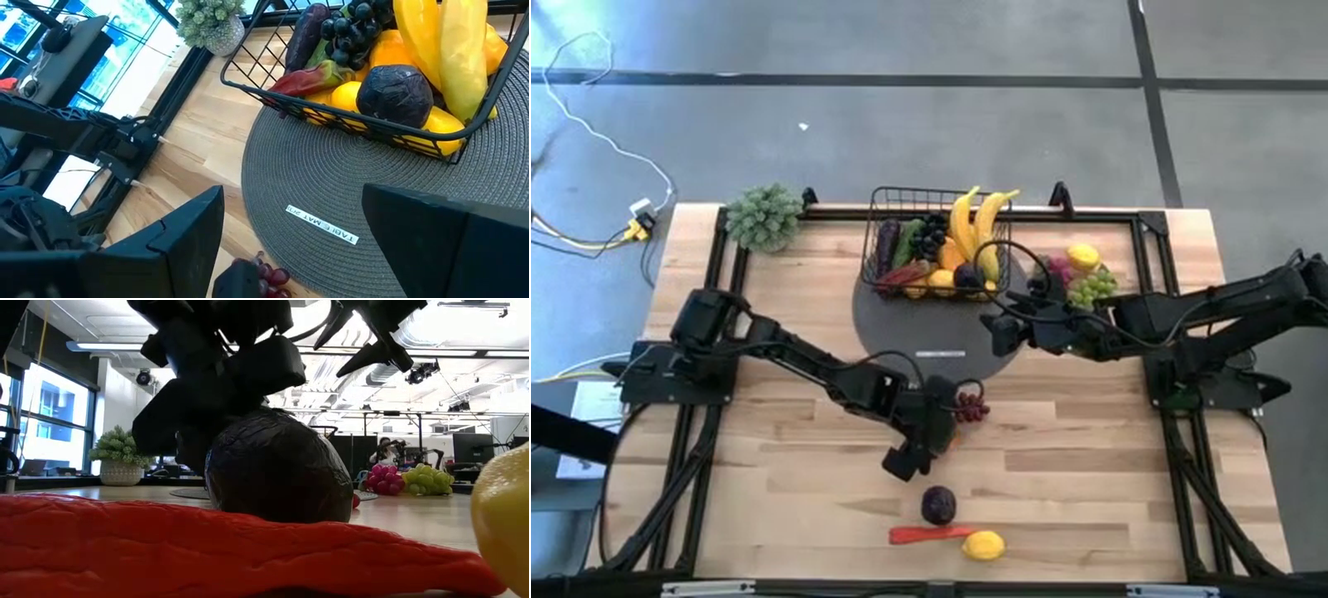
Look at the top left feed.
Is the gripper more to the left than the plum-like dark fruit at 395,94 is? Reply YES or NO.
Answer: YES
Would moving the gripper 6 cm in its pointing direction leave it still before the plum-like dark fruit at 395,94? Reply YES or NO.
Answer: YES
